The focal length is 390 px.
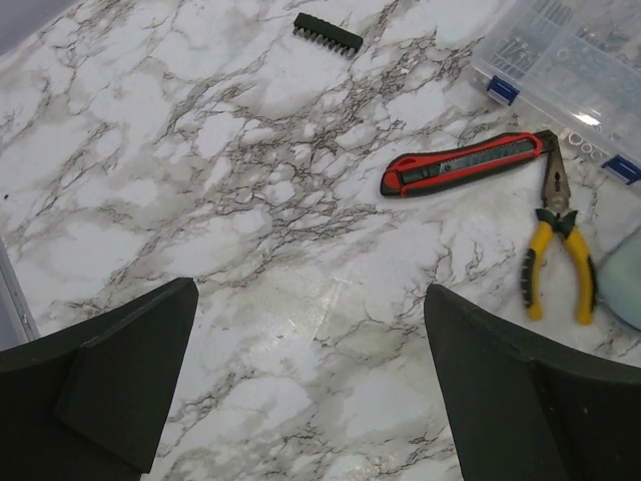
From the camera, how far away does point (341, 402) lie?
0.348 m

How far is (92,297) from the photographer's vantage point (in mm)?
399

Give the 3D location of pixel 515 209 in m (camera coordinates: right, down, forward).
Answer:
(0.175, -0.032, 0.354)

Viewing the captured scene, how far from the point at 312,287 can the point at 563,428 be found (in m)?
0.311

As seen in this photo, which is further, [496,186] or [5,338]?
[5,338]

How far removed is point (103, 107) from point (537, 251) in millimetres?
474

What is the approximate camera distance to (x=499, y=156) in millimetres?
347

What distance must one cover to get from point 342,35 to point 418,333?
1.001ft

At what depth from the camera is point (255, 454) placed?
0.351 metres

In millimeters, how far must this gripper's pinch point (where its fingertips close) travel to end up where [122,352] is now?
69

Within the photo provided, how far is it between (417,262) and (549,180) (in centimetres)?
13.9

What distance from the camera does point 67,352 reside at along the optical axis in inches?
3.11

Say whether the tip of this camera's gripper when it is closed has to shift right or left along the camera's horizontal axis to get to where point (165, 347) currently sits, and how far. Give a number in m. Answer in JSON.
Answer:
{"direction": "left", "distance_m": 0.043}

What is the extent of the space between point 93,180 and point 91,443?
1.340ft

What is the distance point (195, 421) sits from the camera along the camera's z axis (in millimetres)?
363

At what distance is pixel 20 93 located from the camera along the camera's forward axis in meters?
0.458

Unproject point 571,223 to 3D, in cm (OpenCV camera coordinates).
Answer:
(21.8, -1.9, 34.2)

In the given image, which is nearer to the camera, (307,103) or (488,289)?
(488,289)

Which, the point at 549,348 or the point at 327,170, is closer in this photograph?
the point at 549,348

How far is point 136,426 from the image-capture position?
0.104 meters

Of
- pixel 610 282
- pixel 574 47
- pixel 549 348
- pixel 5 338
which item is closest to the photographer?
pixel 549 348

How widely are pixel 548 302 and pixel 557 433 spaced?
0.317 m

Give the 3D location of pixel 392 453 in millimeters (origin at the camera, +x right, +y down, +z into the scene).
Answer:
(59, 179, 335)

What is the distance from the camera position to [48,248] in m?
0.416

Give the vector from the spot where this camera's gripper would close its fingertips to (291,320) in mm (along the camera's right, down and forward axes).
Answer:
(-23, 51, 217)

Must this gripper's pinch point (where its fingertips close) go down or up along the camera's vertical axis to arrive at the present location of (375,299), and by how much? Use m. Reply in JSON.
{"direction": "down", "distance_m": 0.030}

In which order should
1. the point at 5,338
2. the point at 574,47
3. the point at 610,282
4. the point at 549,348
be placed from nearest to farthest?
the point at 549,348 → the point at 610,282 → the point at 574,47 → the point at 5,338
